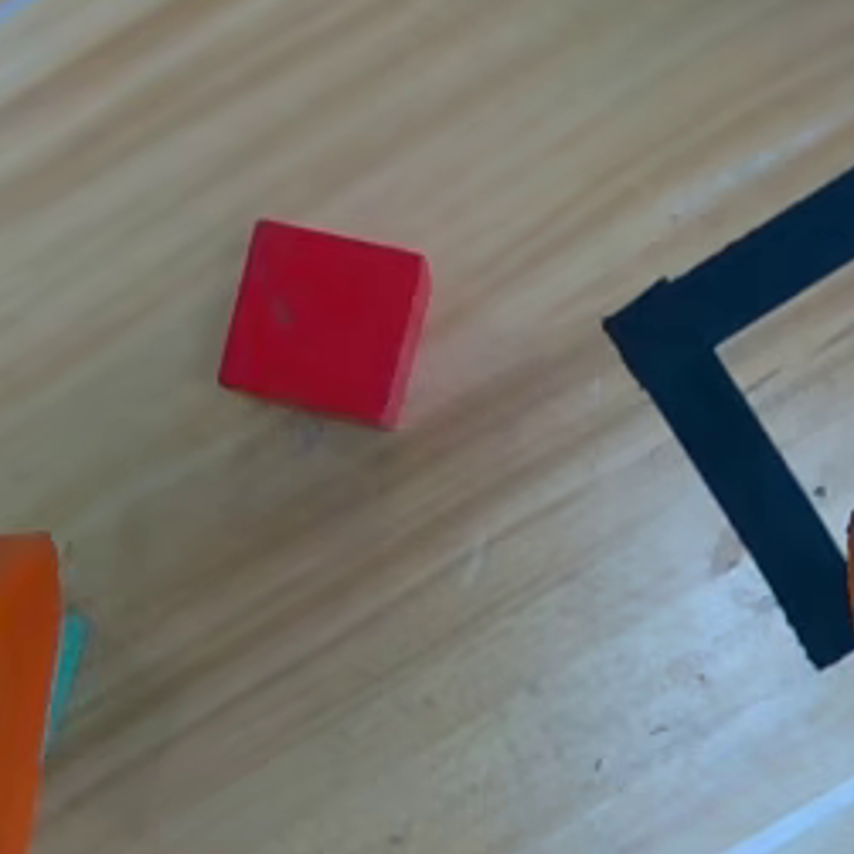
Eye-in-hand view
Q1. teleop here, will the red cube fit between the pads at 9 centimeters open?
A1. Yep.

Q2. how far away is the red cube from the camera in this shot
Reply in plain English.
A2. Roughly 30.5 centimeters.

